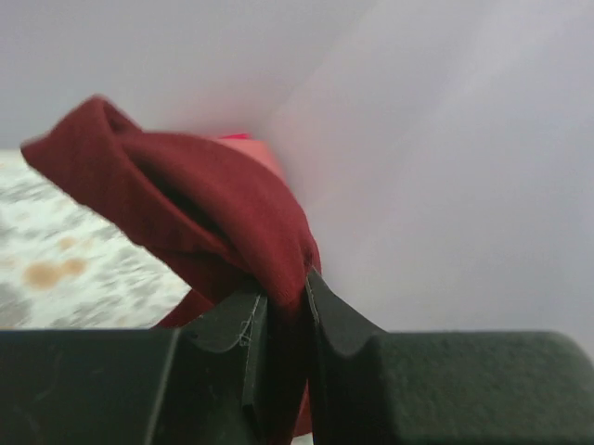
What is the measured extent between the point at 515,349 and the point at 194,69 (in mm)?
647

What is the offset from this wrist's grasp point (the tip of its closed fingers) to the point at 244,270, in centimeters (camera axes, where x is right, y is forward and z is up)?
(-1.2, -4.2, 0.5)

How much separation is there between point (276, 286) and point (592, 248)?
0.663 metres

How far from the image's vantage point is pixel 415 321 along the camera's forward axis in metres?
0.762

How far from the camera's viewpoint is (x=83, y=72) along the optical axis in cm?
49.1

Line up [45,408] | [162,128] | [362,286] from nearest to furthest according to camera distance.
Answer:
1. [45,408]
2. [162,128]
3. [362,286]

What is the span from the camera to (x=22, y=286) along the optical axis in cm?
45.0

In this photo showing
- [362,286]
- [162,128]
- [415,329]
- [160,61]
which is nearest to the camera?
[160,61]

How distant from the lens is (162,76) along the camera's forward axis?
57.1cm

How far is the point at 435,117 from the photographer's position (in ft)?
2.215

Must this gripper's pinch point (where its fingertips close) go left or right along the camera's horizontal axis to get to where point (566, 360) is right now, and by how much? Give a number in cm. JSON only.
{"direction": "right", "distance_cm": 2.6}

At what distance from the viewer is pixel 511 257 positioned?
2.085 feet

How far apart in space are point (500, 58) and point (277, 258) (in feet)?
2.203

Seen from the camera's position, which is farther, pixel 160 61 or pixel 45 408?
pixel 160 61

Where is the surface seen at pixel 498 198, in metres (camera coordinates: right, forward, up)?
(0.368, 0.634, 0.048)

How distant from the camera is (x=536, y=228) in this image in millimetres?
605

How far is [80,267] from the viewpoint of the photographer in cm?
50.6

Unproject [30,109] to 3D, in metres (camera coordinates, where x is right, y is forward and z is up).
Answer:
(-0.360, 0.499, 0.161)

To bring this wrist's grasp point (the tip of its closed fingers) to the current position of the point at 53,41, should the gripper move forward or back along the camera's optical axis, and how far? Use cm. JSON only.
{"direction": "forward", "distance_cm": 28.5}

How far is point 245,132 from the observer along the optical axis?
86.3 centimetres

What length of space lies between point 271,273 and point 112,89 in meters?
0.557

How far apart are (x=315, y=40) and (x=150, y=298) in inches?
21.60

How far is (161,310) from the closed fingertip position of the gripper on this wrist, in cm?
46.2

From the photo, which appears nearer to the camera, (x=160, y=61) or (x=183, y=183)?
(x=183, y=183)

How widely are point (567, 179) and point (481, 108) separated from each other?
17.9cm

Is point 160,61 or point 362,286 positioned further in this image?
point 362,286

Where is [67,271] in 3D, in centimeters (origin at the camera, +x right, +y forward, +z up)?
(-30.4, 49.3, -6.2)
